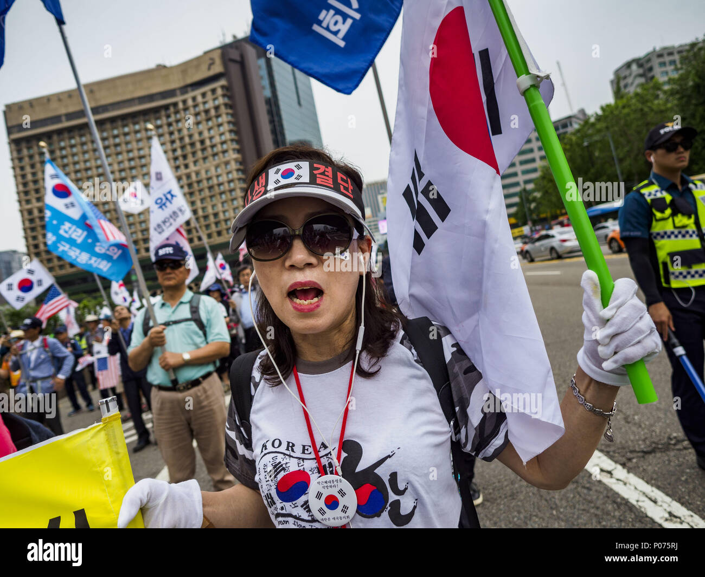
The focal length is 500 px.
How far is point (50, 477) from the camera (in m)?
0.521
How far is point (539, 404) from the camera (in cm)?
57.5
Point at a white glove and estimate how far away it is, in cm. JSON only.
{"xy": [615, 332], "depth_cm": 53.7}
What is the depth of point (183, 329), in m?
1.778
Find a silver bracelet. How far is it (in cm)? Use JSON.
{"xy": [595, 409], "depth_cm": 57.5}
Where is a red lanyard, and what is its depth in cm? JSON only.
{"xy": [312, 430], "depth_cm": 65.1}
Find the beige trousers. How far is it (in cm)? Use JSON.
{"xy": [191, 426], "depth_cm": 172.4}
